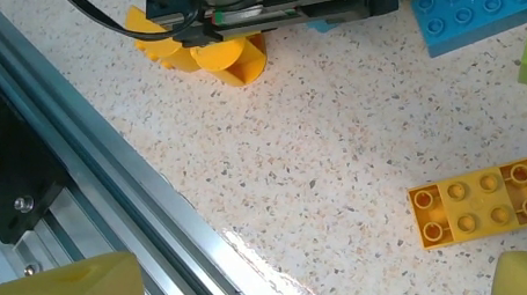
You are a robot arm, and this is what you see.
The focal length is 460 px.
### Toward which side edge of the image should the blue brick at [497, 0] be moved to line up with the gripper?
left

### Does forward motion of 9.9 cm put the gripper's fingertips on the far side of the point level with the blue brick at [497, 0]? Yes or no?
no

